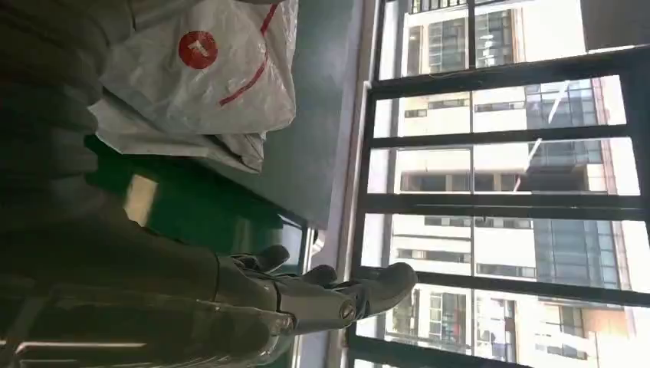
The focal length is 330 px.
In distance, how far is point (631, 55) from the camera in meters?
2.097

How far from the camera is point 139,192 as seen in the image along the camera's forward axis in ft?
1.142
